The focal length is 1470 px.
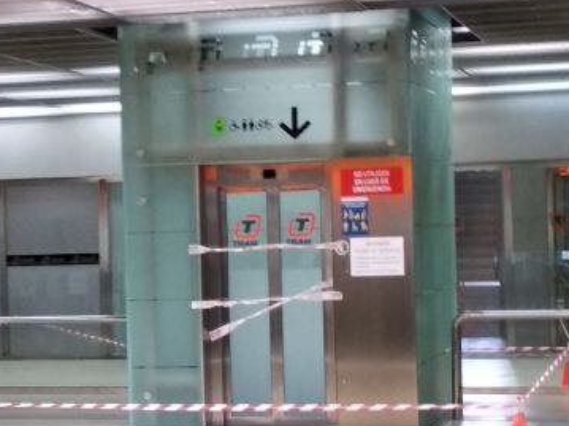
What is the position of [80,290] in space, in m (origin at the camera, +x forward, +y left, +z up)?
(19.76, 2.76, -1.05)

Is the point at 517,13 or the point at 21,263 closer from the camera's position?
the point at 517,13

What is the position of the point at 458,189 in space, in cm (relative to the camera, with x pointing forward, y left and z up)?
(1876, -223, 30)

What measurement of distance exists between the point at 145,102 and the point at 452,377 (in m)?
3.56

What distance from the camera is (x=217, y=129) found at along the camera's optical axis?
1163cm

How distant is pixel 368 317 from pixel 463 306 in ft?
23.0

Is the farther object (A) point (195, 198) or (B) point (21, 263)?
(B) point (21, 263)

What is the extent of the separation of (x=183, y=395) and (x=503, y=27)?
13.7ft

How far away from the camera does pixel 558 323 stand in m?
17.5

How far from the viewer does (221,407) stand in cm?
1121

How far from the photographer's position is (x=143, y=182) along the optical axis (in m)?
11.8

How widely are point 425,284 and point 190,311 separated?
1.88m

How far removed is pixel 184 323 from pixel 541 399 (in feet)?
12.9

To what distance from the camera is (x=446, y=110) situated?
41.7 feet

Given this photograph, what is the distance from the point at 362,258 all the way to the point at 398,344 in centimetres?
72

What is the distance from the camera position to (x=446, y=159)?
12689 mm

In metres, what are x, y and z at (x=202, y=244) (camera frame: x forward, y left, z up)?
(11.70, 0.66, -0.25)

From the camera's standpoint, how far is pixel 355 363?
37.3 feet

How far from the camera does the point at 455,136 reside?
60.1 ft

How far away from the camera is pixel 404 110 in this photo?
1125cm

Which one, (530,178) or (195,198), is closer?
(195,198)
